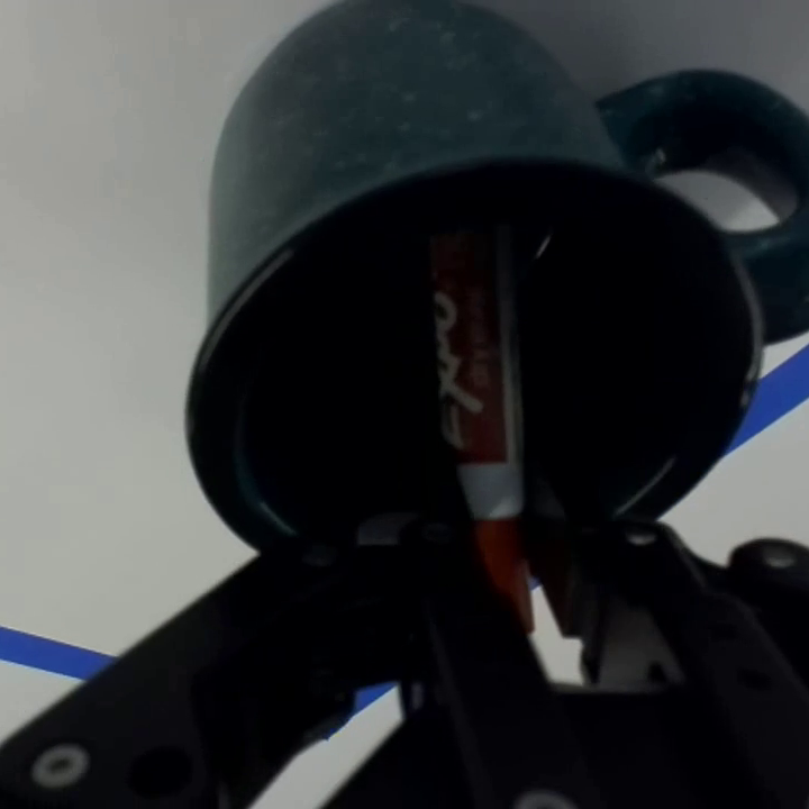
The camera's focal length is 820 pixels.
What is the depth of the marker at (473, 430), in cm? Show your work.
Physical size: about 1.5 cm
Endpoints: (443, 433), (522, 427)
Apparent size = sqrt((522 - 443)^2 + (433 - 427)^2) = 79 px
Depth = focal length * physical size / apparent size = 820 * 1.5 / 79 = 15.6 cm
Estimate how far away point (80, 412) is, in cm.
25.7
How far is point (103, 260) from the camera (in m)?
0.220
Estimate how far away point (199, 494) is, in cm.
29.1
